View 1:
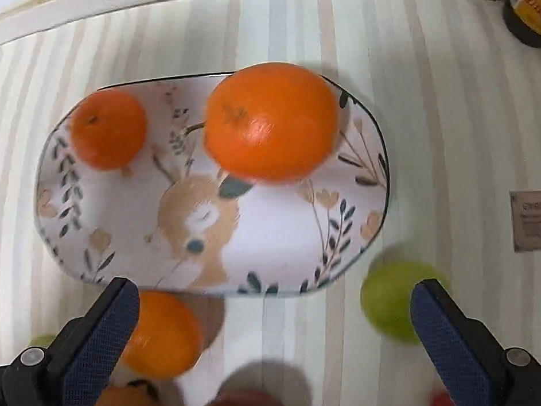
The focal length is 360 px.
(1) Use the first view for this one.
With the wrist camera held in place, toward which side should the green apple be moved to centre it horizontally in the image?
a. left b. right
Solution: a. left
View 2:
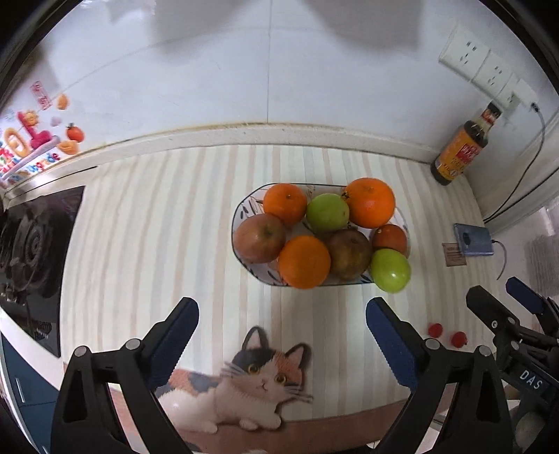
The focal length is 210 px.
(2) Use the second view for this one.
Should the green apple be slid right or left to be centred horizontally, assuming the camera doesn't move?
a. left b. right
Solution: a. left
